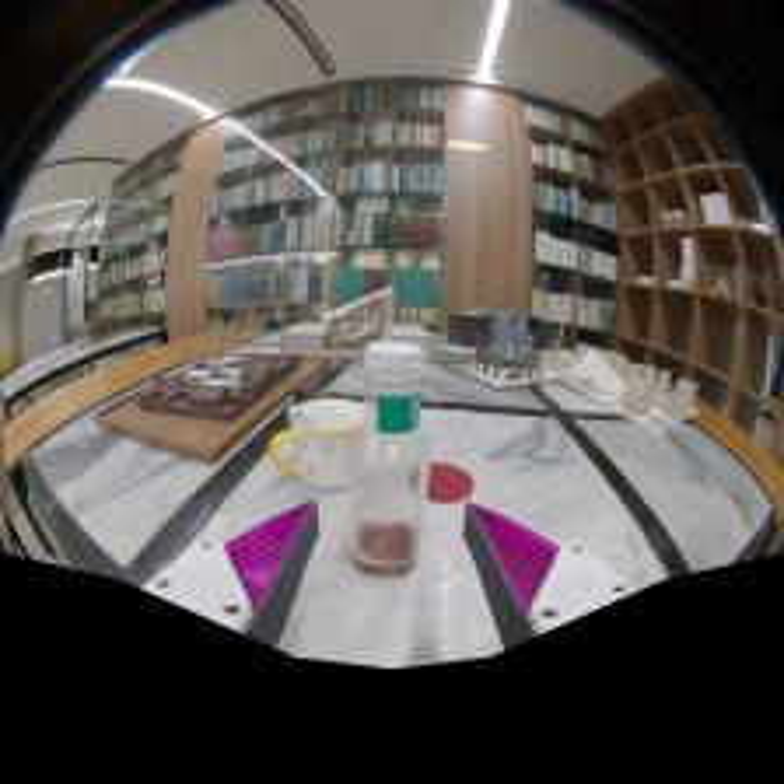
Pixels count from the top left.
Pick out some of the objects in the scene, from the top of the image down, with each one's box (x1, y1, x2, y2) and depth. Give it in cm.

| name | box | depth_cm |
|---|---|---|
| white architectural model | [280, 287, 434, 360] | 105.0 |
| clear glass bottle | [350, 343, 430, 578] | 21.2 |
| white architectural model | [542, 343, 696, 434] | 67.8 |
| dark brown architectural model | [136, 354, 301, 420] | 53.1 |
| brown wooden board | [94, 360, 329, 466] | 41.3 |
| white yellow mug | [270, 399, 364, 490] | 33.7 |
| red round coaster | [427, 462, 472, 504] | 39.7 |

